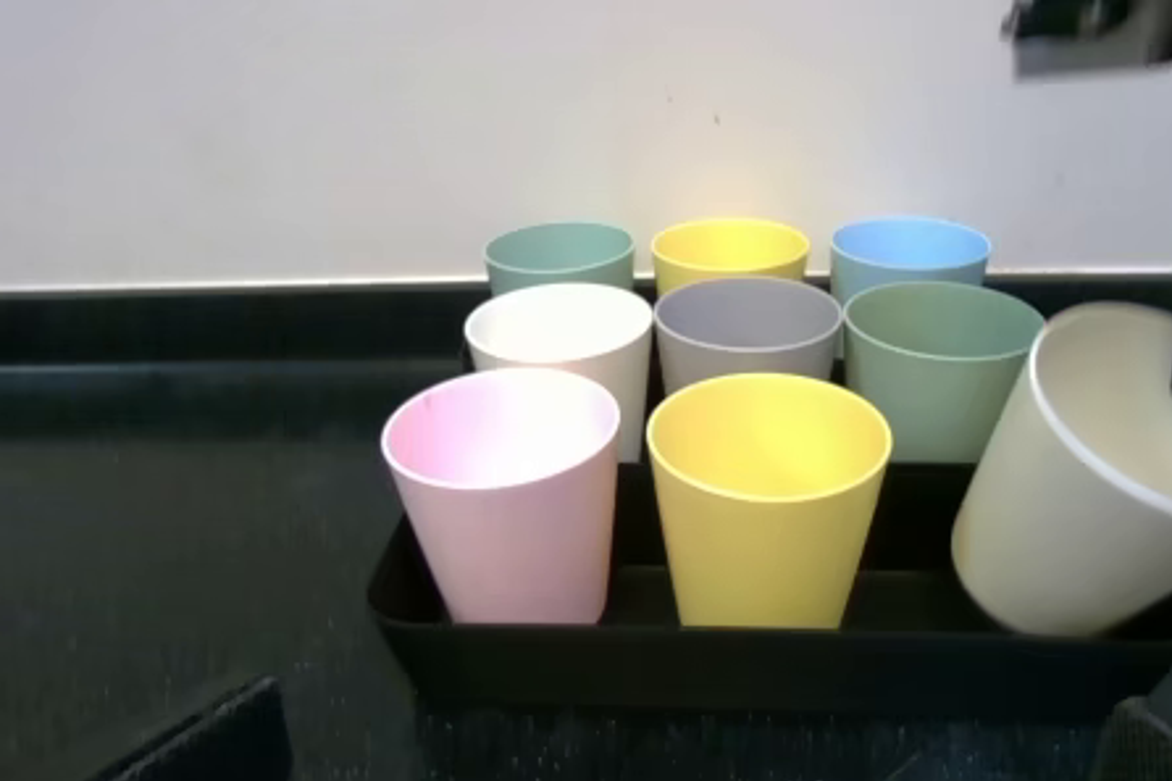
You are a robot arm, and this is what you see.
<question>A curtain drawn across the picture starting from the left side would cover which first, the green cup at (942,393) or the pale pink cup at (497,445)?</question>
<answer>the pale pink cup</answer>
<question>Shifting my gaze from the pale pink cup at (497,445) to the green cup at (942,393) in this shot, do my eyes move right or left?</question>
<answer>right</answer>
<question>If you cut the picture in two and binned the half with the yellow cup at (766,443), which half, right or left, did you bin?</question>
<answer>right</answer>
<question>Moving sideways at a steady speed, the tray at (918,658) would exit the picture quickest by heading which way, right or left?</question>
<answer>right</answer>
